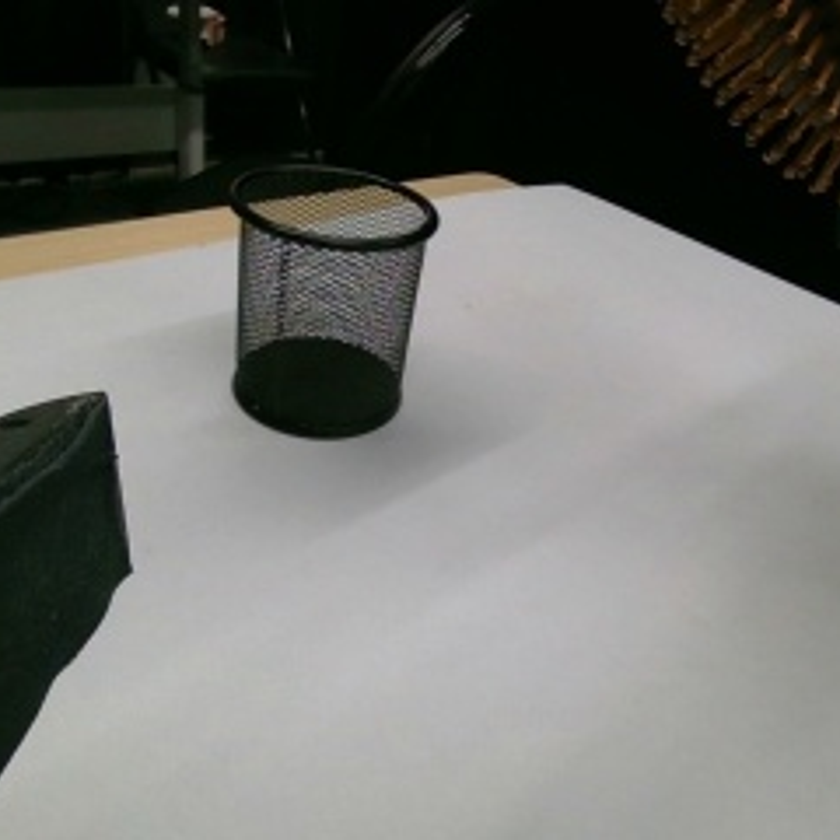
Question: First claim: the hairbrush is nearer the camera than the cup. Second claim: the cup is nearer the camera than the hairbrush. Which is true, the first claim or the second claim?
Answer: The first claim

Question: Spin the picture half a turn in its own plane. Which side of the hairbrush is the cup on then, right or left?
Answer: Right

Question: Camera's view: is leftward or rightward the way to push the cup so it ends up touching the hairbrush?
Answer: Rightward

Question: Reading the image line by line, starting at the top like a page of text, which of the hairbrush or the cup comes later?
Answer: The cup

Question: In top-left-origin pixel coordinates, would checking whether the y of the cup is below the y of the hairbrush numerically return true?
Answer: No

